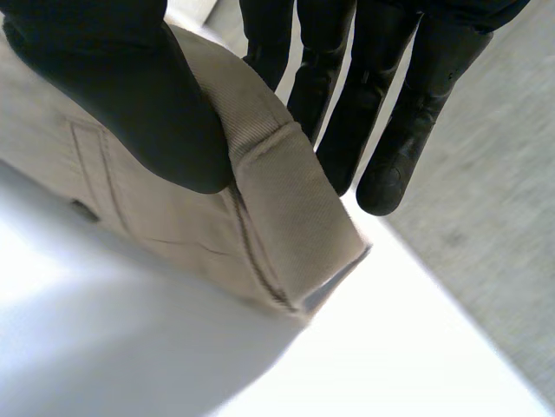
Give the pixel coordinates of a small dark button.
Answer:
(83, 209)

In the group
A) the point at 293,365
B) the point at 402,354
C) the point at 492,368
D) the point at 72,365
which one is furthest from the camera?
the point at 492,368

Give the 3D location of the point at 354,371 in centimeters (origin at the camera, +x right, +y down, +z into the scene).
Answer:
(6.1, 12.7, 26.1)

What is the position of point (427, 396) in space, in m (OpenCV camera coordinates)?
(0.135, 0.169, 0.300)

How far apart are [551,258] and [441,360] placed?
274 mm

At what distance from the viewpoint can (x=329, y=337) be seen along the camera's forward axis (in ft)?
0.881

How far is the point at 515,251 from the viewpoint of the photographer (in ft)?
1.728

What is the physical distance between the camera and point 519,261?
0.523 metres

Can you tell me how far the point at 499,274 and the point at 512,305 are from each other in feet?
0.160

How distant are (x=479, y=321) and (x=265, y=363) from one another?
494 millimetres

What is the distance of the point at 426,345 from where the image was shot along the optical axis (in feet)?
1.227

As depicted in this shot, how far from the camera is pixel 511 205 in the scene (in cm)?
52.9

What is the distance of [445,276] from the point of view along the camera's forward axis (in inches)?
22.92

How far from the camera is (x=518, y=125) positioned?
1.713 feet

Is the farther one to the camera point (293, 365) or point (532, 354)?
point (532, 354)

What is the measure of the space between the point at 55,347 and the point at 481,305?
0.603 m

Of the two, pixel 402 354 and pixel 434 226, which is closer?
pixel 402 354

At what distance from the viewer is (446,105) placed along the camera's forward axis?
578 mm
